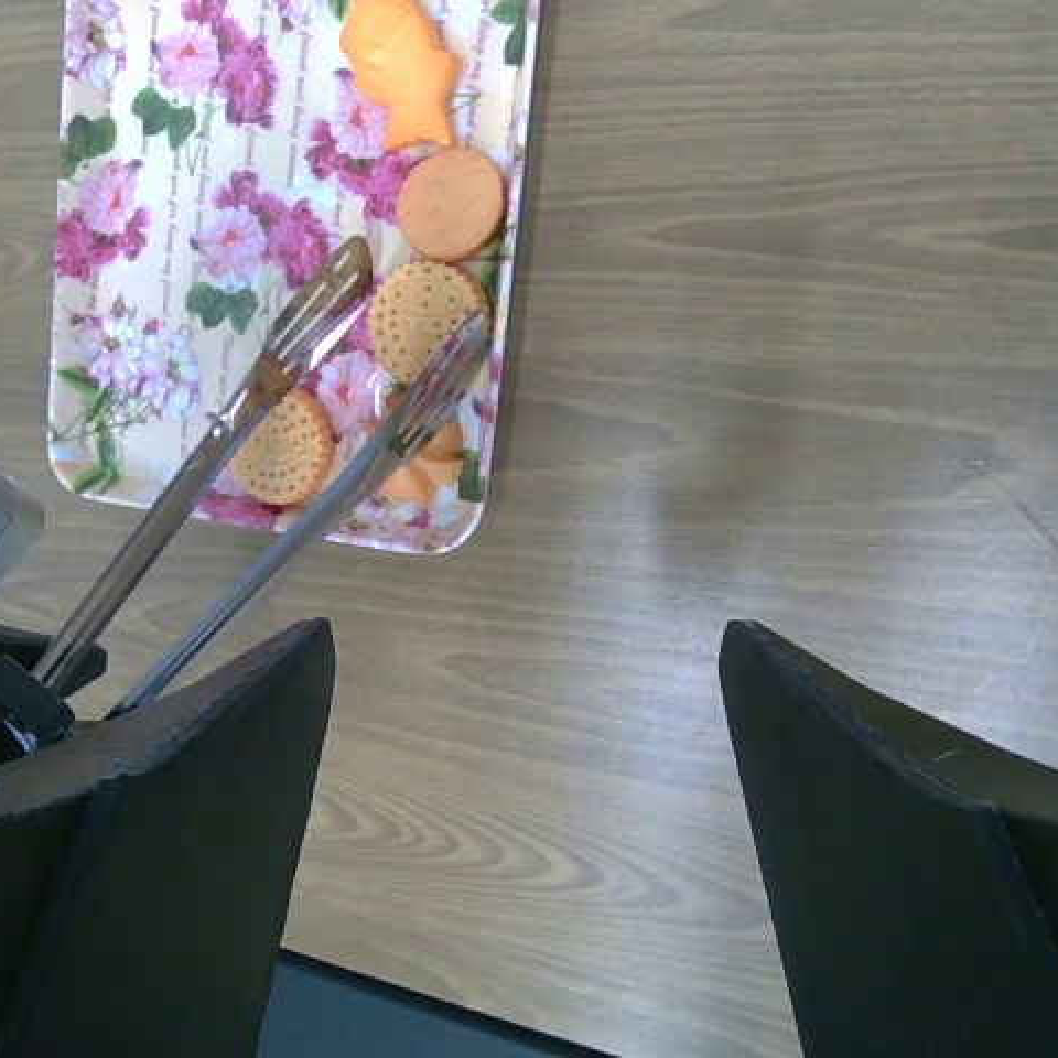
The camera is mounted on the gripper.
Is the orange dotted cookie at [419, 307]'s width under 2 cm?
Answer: no
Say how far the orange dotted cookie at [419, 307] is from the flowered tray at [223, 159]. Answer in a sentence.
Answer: A straight line from the orange dotted cookie at [419, 307] to the flowered tray at [223, 159] would be 11.7 cm long.
